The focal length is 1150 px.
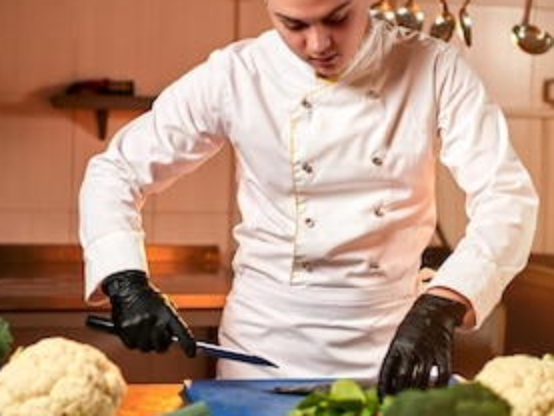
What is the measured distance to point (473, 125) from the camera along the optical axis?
2324 mm

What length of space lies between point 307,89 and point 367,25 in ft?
0.60

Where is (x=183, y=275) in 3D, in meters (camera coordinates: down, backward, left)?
(0.22, -3.82, 0.31)

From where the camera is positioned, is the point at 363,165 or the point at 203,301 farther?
the point at 203,301

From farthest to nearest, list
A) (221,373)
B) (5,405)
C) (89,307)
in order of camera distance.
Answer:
(89,307)
(221,373)
(5,405)

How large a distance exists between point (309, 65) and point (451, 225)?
204 cm

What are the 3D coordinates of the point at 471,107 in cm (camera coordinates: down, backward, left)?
(-21, -235, -40)

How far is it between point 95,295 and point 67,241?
5.89ft

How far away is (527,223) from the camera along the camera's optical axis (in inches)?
85.2

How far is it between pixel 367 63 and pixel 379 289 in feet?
1.56

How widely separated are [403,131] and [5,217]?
77.1 inches

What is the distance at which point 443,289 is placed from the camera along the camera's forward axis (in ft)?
6.59

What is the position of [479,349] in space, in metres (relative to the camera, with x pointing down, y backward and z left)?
(0.43, -3.52, -0.62)

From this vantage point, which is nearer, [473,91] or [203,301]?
[473,91]

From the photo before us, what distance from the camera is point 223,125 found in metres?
2.49

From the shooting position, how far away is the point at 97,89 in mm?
3849

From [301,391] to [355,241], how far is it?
1.99 ft

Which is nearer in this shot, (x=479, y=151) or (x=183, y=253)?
(x=479, y=151)

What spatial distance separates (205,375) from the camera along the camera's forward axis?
3.48 meters

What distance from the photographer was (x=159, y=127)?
95.9 inches

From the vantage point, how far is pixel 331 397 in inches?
60.3

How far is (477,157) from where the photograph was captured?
2.29m

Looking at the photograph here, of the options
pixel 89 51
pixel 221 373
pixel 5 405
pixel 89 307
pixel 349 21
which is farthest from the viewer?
pixel 89 51
